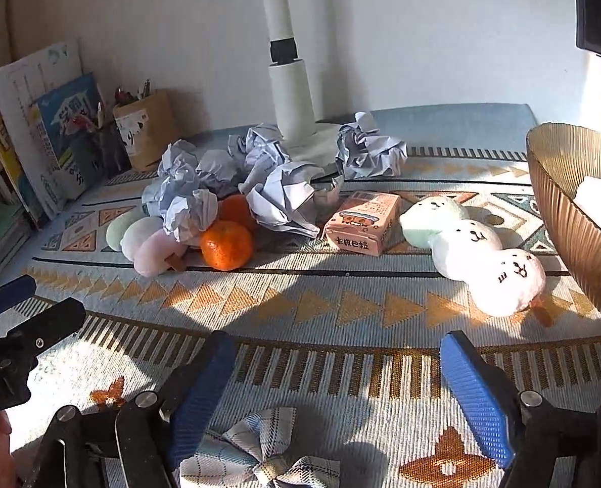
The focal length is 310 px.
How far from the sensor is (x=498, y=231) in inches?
8.40

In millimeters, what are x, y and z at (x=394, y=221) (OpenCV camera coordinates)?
(71, -17, 230)

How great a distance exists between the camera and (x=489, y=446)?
0.06 m

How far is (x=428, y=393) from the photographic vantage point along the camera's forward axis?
13.4 centimetres

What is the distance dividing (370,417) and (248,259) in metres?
0.14

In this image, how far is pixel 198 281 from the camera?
23.4cm

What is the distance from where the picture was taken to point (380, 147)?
0.918ft

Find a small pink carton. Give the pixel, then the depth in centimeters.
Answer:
(364,222), 21.8 centimeters

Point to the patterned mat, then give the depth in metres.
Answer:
(331, 313), 0.188 metres

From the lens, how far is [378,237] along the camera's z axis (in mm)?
207

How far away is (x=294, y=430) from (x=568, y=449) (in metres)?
0.12

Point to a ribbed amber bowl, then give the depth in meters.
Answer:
(599, 256), 0.087 meters

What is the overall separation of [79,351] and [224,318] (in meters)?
0.14

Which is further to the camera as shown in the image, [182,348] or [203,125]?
[203,125]

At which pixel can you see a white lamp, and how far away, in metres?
[292,95], 0.349 metres

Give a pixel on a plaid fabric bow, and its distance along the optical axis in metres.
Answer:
[261, 470], 0.106 metres

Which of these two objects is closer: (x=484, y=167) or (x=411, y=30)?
(x=484, y=167)

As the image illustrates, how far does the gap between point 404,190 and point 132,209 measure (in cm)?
33.0

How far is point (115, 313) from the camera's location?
8.74 inches

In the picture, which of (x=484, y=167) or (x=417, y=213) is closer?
(x=417, y=213)

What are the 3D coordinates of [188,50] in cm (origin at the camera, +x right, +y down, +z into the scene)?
(-18.6, -30.6, 40.4)

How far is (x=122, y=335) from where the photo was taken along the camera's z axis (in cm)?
20.3
